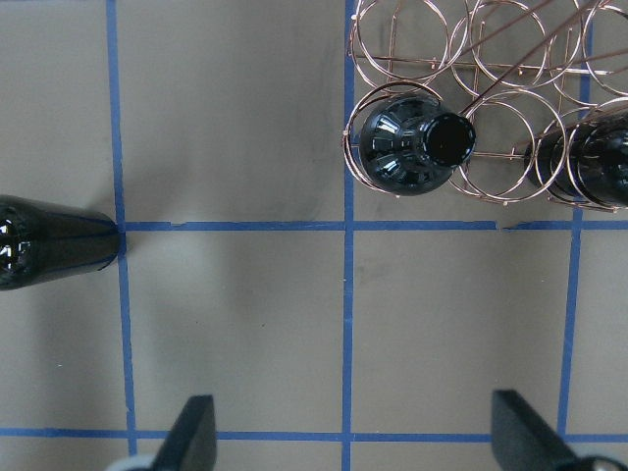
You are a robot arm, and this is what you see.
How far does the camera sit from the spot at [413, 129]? 27.7 cm.
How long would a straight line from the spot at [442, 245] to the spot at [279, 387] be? 23.8 cm.
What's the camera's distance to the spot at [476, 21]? 45.8 cm.
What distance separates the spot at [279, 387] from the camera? 51.1 cm.
